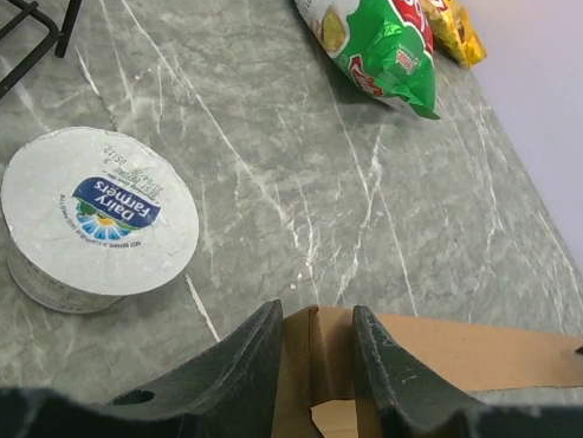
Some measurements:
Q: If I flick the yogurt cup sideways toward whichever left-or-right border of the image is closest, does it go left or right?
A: Left.
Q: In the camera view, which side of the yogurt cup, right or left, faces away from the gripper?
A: Left.
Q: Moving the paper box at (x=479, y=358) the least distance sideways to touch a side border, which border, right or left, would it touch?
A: Right.
